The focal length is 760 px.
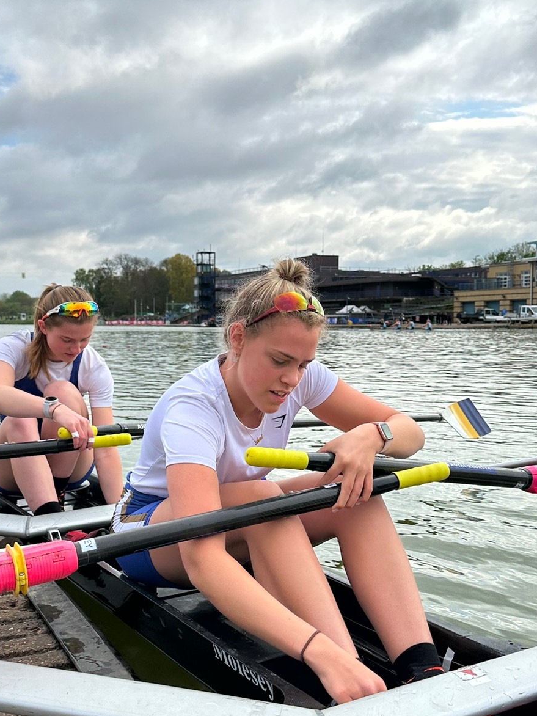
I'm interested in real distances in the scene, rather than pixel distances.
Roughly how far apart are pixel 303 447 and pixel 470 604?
6.01 meters

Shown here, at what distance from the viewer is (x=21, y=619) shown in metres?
3.81

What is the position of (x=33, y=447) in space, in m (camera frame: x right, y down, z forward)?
(-1.51, 0.58, 4.80)

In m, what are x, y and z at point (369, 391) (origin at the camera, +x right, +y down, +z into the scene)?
(2.57, 0.90, 19.62)

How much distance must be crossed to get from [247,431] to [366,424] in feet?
1.59

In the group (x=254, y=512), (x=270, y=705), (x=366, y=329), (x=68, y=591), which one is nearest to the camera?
(x=270, y=705)

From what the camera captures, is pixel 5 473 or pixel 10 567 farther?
pixel 5 473

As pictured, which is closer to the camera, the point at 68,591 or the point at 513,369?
the point at 68,591

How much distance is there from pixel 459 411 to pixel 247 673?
2515 millimetres

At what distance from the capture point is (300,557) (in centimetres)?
264

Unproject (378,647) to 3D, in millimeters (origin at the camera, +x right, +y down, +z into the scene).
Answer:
(481, 1279, 3333)

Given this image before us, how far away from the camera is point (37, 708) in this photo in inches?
84.1

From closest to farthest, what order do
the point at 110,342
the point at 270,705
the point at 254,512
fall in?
1. the point at 270,705
2. the point at 254,512
3. the point at 110,342

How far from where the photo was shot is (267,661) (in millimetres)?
2883

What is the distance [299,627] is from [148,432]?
4.40ft

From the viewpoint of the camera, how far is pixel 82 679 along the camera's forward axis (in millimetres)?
2268

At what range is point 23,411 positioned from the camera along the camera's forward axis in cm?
486

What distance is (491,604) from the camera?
5.25 metres

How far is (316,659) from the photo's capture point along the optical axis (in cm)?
233

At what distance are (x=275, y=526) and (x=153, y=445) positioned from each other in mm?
901

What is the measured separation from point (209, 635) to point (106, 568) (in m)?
1.01

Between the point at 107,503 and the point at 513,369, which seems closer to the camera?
the point at 107,503

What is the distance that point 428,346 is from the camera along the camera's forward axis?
4498 centimetres
